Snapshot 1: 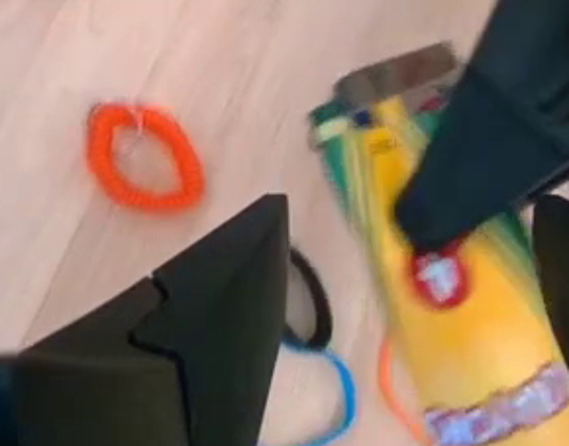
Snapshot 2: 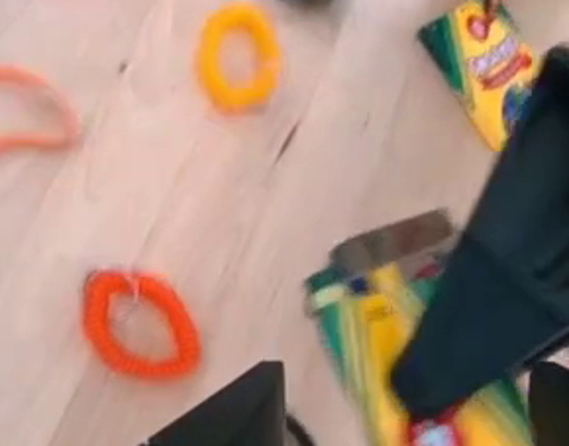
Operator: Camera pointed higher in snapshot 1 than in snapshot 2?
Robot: no
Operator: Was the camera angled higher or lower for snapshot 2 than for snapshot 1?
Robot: higher
